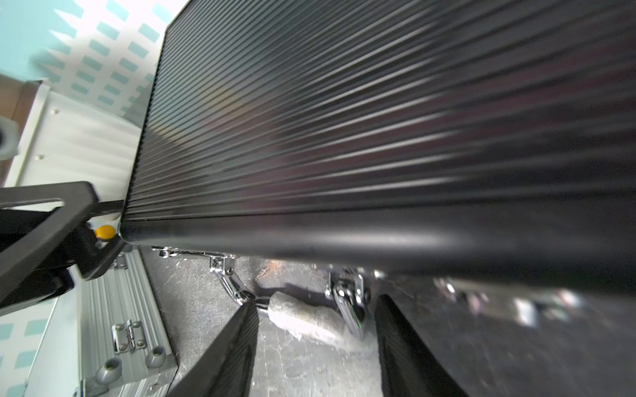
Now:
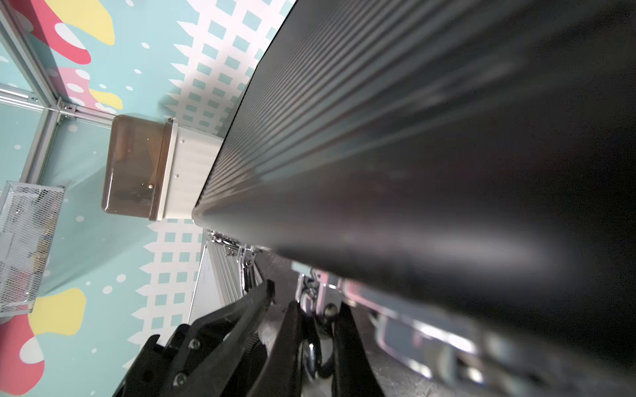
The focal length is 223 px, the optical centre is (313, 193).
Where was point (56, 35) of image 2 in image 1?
out of view
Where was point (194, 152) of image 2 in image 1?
[75, 130]
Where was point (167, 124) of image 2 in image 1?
[30, 83]
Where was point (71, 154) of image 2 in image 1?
out of view
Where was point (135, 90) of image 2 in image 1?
out of view
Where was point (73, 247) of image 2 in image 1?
out of view
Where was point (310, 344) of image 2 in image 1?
moved
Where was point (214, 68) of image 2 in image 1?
[123, 33]
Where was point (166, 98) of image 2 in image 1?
[45, 55]
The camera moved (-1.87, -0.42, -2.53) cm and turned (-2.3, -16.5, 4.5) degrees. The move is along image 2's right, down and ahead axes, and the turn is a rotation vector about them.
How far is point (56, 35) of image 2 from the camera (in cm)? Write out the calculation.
Same point in image 1: out of view, so can't triangulate
Estimated depth ≈ 46.1 cm
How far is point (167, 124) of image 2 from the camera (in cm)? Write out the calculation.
Same point in image 1: (30, 83)
Lens distortion: small, but non-square pixels can throw off triangulation
Estimated depth ≈ 41.1 cm
